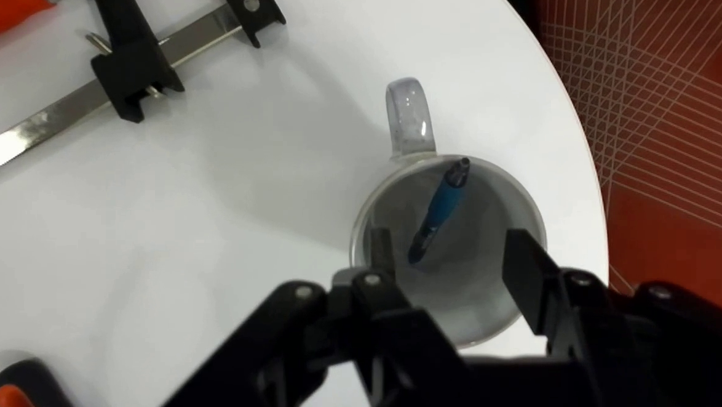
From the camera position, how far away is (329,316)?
0.385ft

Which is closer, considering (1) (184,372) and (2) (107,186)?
(2) (107,186)

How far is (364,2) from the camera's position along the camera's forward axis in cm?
30.6

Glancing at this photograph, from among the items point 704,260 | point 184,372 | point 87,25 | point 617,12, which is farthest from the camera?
point 704,260

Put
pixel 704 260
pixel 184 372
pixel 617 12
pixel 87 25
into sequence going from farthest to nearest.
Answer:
pixel 704 260 > pixel 617 12 > pixel 184 372 > pixel 87 25

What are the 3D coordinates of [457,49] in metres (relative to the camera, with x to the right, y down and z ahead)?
(0.067, -0.107, 0.314)

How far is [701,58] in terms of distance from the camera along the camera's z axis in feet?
1.981

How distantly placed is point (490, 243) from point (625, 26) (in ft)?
1.701

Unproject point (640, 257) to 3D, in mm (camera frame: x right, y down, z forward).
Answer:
(410, 80, 658)

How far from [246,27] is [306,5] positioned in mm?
45

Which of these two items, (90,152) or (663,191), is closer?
(90,152)

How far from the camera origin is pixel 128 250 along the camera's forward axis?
0.320m

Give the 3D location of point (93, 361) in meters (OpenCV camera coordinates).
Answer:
(-0.194, 0.115, 0.329)

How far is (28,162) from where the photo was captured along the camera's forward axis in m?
0.309

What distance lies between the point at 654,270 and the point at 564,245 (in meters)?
0.433

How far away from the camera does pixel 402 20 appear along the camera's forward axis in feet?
1.015

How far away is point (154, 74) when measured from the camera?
286 millimetres

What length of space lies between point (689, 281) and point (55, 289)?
0.779 meters

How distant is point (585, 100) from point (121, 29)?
1.907 feet

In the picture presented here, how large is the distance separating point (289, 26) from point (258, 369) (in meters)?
0.266

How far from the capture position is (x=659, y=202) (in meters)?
0.642

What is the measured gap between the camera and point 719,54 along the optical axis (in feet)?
1.980
